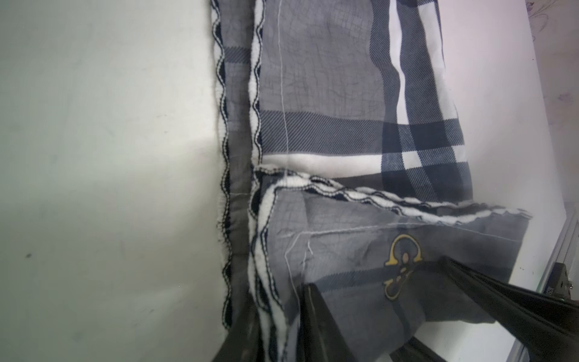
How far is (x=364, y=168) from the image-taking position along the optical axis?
125 mm

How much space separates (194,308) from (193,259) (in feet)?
0.066

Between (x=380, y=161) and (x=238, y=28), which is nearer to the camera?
(x=238, y=28)

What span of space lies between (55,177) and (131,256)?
0.037 metres

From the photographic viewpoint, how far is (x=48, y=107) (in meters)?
0.072

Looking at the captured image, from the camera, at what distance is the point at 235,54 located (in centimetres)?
9.9

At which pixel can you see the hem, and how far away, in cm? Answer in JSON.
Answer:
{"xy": [265, 291], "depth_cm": 7.3}

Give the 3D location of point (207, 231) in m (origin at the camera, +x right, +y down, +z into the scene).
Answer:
(-0.037, 0.023, 0.095)

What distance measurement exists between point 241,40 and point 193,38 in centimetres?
2.2

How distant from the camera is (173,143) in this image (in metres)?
0.090

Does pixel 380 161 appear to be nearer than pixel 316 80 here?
No

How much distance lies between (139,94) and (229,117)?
37 millimetres

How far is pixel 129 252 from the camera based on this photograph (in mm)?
81

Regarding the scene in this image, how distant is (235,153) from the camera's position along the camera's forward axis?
100 millimetres

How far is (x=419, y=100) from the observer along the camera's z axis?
0.158 meters

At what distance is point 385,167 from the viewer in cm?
13.4

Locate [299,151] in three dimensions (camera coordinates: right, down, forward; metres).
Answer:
(0.006, -0.013, 0.107)

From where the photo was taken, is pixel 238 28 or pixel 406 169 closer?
pixel 238 28
